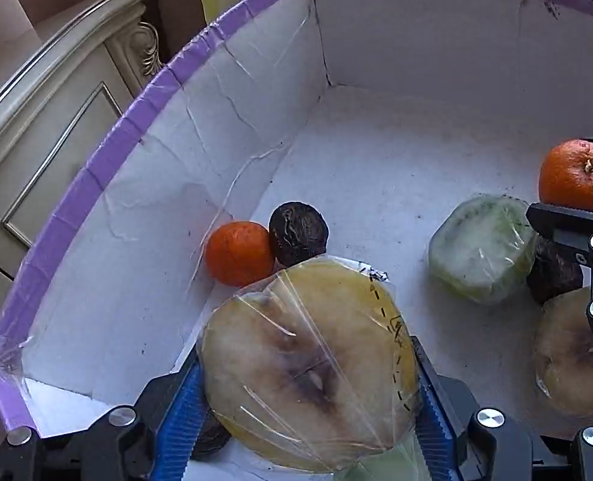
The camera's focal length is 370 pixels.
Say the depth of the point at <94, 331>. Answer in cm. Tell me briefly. Along the camera's viewing axis, the point at <94, 331> is 14.1 centimeters out.
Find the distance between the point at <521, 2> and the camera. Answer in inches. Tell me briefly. The camera is separated from the point at <521, 2> by 7.1 inches.
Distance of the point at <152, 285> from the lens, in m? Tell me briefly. The point at <152, 285> lies at roughly 0.175 meters from the camera.
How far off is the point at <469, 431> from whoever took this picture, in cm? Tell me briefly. From the lens, the point at <469, 431> is about 7.0 centimeters away.
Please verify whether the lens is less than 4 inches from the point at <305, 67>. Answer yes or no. no
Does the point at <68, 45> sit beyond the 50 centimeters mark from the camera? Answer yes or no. no
